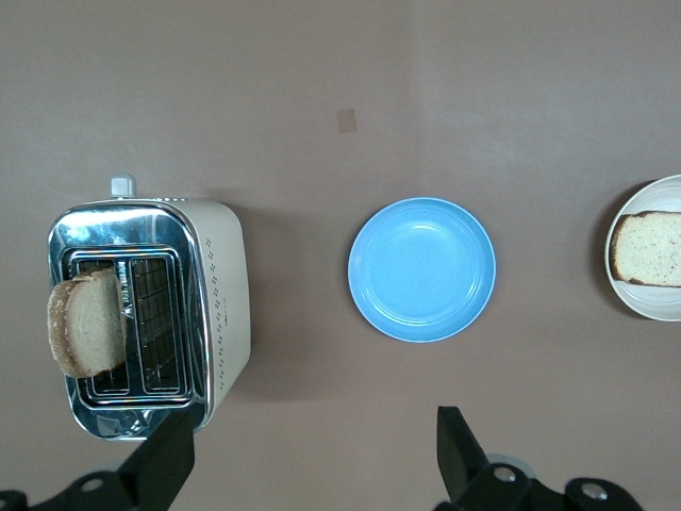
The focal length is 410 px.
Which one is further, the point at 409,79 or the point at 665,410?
the point at 665,410

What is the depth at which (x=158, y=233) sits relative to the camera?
1.286ft

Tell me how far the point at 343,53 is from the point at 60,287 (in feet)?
1.405

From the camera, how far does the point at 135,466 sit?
0.115 m

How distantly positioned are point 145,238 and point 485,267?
16.54 inches

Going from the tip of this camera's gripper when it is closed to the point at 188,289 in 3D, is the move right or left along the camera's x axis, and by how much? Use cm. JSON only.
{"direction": "left", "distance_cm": 14.2}

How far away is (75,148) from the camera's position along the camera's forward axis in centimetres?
56.3

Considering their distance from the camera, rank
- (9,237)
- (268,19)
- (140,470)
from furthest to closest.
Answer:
(9,237) → (268,19) → (140,470)

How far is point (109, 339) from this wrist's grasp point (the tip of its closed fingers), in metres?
0.333

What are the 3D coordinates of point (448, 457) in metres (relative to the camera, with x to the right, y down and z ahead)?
(0.034, 0.064, 0.132)

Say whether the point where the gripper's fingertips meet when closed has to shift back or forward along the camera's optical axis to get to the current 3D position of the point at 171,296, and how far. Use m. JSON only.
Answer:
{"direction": "forward", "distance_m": 0.241}

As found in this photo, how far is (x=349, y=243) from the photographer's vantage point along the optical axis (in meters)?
0.577

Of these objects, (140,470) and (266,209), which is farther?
(266,209)

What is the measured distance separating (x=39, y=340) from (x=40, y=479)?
0.741 ft

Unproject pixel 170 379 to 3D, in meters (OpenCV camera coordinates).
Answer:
(-0.181, 0.125, 0.430)

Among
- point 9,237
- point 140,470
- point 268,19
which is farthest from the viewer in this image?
point 9,237

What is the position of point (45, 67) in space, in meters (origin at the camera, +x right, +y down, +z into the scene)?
(-0.400, -0.258, 0.548)

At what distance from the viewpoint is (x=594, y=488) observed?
9.5cm

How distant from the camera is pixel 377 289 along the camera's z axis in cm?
57.6

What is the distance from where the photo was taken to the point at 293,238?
57.7 centimetres

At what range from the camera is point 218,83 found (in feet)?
1.800

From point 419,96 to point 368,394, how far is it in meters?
0.426

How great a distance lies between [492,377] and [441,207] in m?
0.263

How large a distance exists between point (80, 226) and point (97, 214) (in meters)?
0.021

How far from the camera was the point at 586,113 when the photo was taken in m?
0.548

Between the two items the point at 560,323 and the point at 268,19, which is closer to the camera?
the point at 268,19

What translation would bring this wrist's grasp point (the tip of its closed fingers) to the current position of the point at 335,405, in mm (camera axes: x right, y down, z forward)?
(-2, 153, 447)
